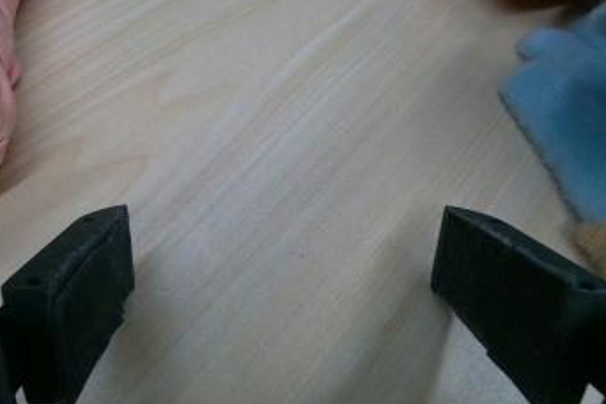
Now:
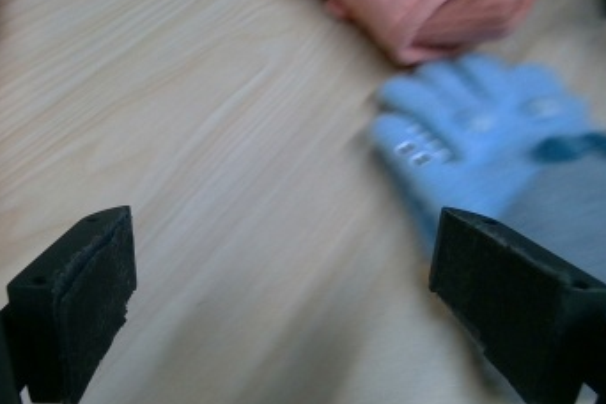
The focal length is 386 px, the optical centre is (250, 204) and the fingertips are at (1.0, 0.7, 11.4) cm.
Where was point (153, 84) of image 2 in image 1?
[234, 13]
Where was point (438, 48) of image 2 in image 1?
out of view
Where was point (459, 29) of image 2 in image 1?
out of view
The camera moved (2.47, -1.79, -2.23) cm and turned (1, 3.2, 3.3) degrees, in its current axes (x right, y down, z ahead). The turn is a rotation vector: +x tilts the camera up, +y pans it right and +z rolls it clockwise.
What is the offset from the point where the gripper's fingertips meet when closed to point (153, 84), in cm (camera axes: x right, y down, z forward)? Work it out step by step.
Match in image 1: (234, 13)
Lens distortion: small
With the camera's turn undone = (234, 13) rotated by (-1, -3.2, -3.3) degrees = (202, 22)
Shift in y = 22 - 84 = -62 px
Pixels from centre = 22 - 204 = -182 px
Depth = (focal length * move down - pixels from centre * move ahead) / shift = (386 * (-1.79) - (-182) * (-2.23)) / (-62) = (-690.94 - 405.86) / (-62) = -1096.8 / (-62) = 17.7 cm
Right of the camera = (x - centre x) * depth / focal length = (153 - 250) * 17.7 / 386 = -4.4 cm
Down from the camera = (y - centre y) * depth / focal length = (84 - 204) * 17.7 / 386 = -5.5 cm
Offset = (right, down, depth) - fingertips = (-4.4, -5.5, 17.7) - (1.0, 0.7, 11.4) = (-5.4, -6.2, 6.3) cm
Between the fingers? no
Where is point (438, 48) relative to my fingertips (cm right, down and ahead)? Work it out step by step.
Match in image 1: out of view, so can't triangulate
Estimated depth ~ 17.2 cm
Right of the camera = (x - centre x) * depth / focal length = (438 - 250) * 17.2 / 386 = 8.4 cm
Down from the camera = (y - centre y) * depth / focal length = (48 - 204) * 17.2 / 386 = -7.0 cm
Offset = (right, down, depth) - fingertips = (8.4, -7.0, 17.2) - (1.0, 0.7, 11.4) = (7.4, -7.7, 5.8) cm
Between the fingers? no
